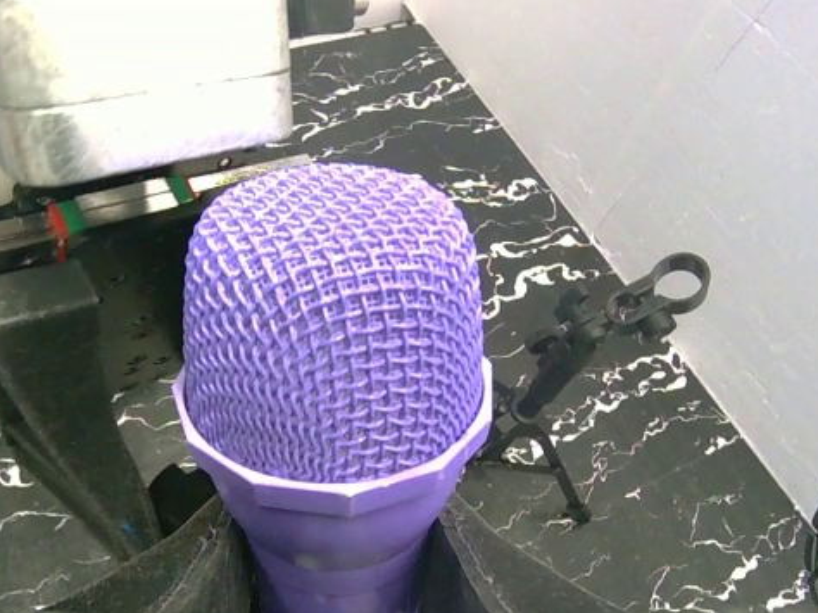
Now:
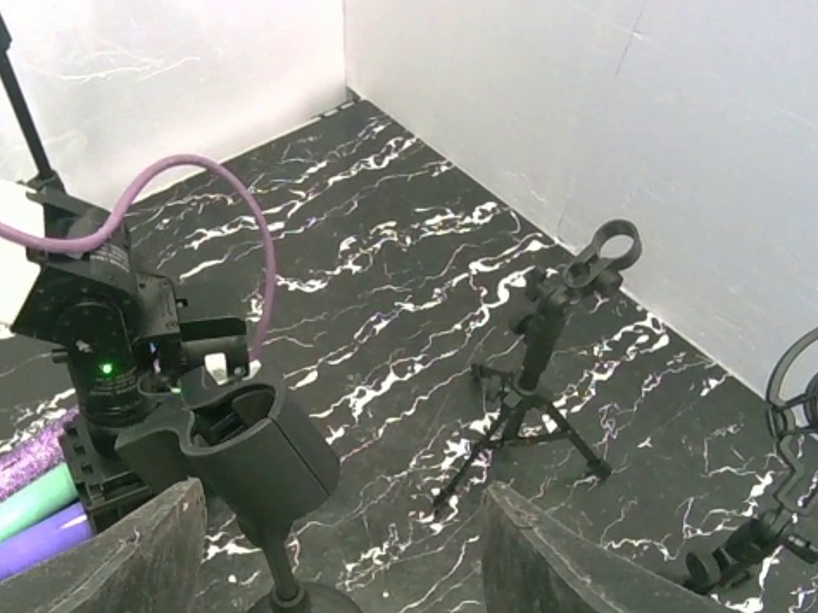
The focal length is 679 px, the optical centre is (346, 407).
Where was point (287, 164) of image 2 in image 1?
[315, 78]
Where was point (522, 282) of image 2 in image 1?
[544, 279]
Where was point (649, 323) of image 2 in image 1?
[669, 359]
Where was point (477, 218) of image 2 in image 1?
[511, 193]
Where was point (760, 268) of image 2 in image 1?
[813, 334]
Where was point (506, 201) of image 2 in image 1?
[548, 181]
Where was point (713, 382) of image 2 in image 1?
[721, 441]
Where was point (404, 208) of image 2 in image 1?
[434, 162]
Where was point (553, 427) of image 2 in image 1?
[539, 454]
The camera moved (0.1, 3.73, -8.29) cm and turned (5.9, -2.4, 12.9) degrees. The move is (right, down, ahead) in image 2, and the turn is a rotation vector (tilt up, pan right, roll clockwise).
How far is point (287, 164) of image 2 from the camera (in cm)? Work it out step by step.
Same point in image 1: (315, 78)
Lens distortion: small
Without the rotation = (315, 78) rotated by (-5.9, 2.4, -12.9) degrees = (282, 172)
Parallax in y = 172 − 164 = 8 px, too small to triangulate
Estimated depth ≈ 85.9 cm
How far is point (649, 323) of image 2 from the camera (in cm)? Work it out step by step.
Same point in image 1: (669, 359)
Lens distortion: small
Without the rotation = (669, 359) rotated by (-5.9, 2.4, -12.9) degrees = (690, 353)
Parallax in x = 690 − 649 = 41 px
Pixels from centre = 690 − 346 = 344 px
Depth = (focal length × move right − pixels from centre × move ahead) ÷ parallax = (679 × 0.1 − 344 × (-8.29)) ÷ 41 = (67.9 − (-2851.76)) ÷ 41 = 2919.66 ÷ 41 = 71.2 cm
